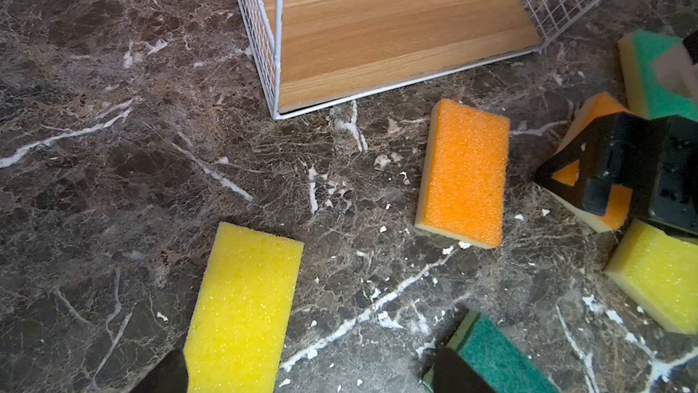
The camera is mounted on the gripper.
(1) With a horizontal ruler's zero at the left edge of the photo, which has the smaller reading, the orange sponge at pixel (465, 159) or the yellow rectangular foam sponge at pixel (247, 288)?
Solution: the yellow rectangular foam sponge
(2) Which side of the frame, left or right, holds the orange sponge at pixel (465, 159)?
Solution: right
